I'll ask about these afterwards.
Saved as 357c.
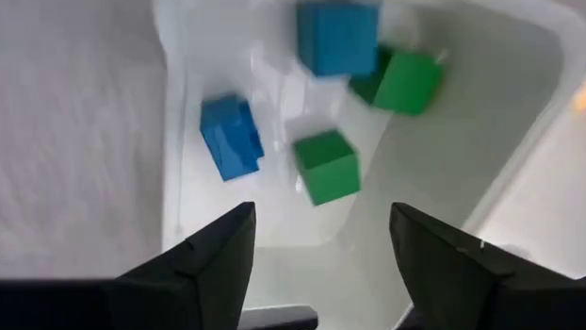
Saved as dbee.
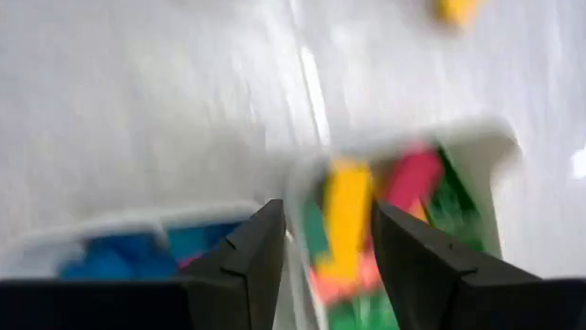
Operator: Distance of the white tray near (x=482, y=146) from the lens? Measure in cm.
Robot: 19.4cm
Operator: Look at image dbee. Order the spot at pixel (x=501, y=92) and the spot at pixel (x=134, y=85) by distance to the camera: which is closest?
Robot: the spot at pixel (x=134, y=85)
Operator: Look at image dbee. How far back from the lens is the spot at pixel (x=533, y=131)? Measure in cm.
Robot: 27.0cm
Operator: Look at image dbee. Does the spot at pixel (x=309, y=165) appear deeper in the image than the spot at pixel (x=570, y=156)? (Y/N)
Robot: N
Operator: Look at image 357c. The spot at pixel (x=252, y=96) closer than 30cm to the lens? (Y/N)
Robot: Y
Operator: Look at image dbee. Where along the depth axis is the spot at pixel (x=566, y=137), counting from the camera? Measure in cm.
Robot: 27.5cm
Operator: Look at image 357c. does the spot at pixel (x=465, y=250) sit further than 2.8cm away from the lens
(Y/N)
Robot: Y
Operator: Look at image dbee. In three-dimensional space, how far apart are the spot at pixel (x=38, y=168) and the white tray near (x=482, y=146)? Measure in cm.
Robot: 29.7cm
